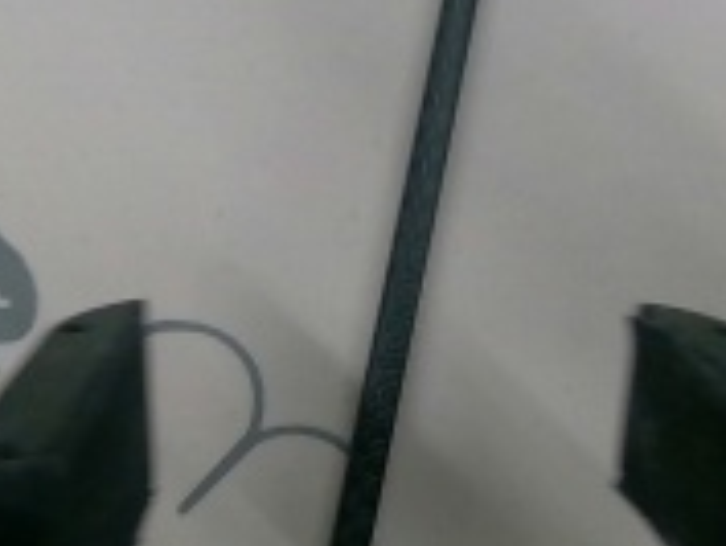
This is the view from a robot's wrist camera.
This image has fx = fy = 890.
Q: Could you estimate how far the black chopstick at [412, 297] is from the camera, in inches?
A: 5.1 inches
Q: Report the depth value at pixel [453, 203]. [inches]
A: 5.2 inches
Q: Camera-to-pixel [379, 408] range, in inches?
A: 5.1 inches
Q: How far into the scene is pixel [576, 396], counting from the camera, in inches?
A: 5.1 inches
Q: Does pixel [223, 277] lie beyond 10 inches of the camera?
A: no
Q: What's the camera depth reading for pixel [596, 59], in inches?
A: 5.3 inches
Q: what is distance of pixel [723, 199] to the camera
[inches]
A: 5.2 inches
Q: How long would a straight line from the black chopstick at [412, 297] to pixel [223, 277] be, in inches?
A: 1.1 inches
